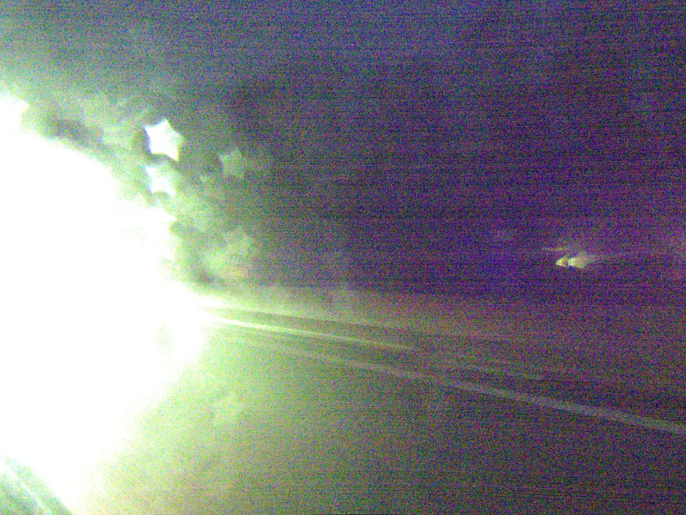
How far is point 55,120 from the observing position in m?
1.28

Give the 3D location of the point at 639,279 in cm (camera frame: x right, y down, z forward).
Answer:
(419, 30, 588)

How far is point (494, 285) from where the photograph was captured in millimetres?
7003

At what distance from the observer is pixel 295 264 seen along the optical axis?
39.7 ft

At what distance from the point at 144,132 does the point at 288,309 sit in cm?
765

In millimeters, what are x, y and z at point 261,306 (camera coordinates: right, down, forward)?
(-1843, 1086, 9790)

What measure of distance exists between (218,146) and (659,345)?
204 inches

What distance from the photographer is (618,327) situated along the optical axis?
196 inches

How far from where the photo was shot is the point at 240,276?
1261cm

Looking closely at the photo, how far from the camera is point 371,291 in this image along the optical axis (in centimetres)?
772

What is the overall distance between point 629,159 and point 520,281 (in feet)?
137

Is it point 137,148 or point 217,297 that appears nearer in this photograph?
point 137,148

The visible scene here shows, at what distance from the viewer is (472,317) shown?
6.30 m

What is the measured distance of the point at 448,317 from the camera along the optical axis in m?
6.58

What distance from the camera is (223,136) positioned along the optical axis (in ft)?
6.58

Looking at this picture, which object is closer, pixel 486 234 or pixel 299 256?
pixel 299 256

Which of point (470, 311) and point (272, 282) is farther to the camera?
point (272, 282)

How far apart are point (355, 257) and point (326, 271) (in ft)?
2.76

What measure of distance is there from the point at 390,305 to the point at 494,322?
6.19 ft

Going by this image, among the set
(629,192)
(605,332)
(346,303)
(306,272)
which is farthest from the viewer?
(629,192)

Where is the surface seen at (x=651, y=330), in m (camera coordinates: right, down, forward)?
(3.54, 0.82, 4.78)

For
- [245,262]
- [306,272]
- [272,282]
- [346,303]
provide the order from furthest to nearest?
[245,262] > [306,272] > [272,282] > [346,303]

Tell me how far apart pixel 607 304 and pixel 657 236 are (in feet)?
116
